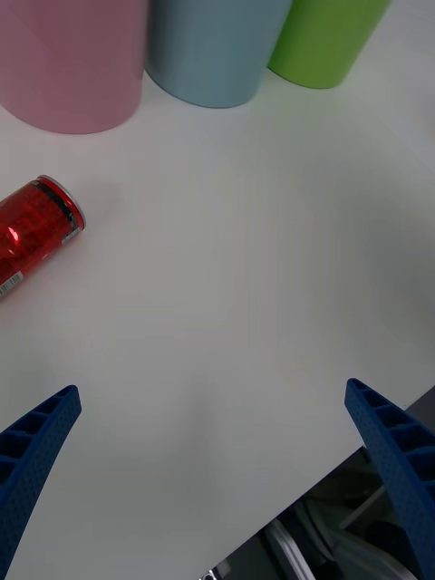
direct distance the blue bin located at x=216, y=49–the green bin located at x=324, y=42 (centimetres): 16.0
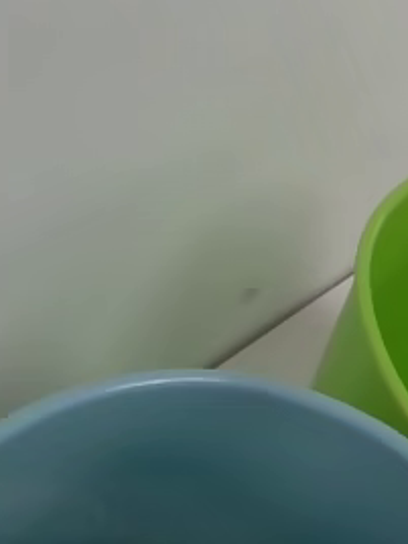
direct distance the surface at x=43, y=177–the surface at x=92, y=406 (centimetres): 9.8
